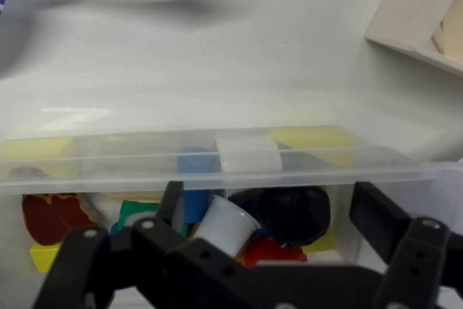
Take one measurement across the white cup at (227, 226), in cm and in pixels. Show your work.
Physical size ≈ 4.3 cm
Opposite edges: (205, 215), (248, 238)
Size in the image = √((248 − 205)² + (238 − 215)²) = 49 px
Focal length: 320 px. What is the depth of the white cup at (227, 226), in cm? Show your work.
Distance = focal length × physical size ÷ size in the image = 320 × 4.3 ÷ 49 = 28.1 cm
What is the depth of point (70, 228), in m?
0.270
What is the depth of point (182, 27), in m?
0.223
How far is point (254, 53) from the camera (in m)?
0.232
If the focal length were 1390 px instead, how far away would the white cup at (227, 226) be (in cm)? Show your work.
Distance = focal length × physical size ÷ size in the image = 1390 × 4.3 ÷ 49 = 122.0 cm
